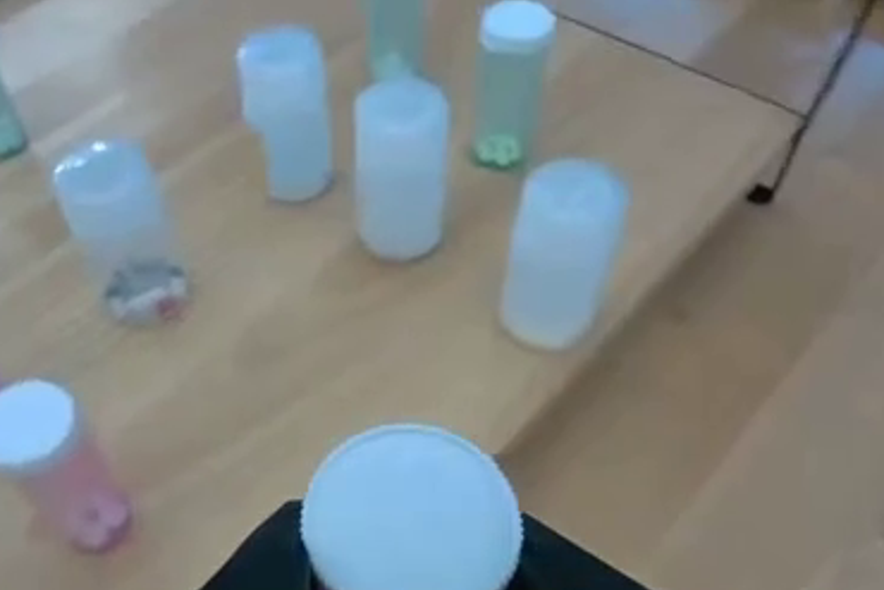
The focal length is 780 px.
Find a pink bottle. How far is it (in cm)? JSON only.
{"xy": [32, 438], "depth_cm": 19.9}
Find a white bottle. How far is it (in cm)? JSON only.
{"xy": [574, 206], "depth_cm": 24.2}
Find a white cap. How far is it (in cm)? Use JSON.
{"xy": [409, 509], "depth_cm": 9.4}
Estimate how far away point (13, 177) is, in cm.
41.4
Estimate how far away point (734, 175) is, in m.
0.326
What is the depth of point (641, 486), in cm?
29.9
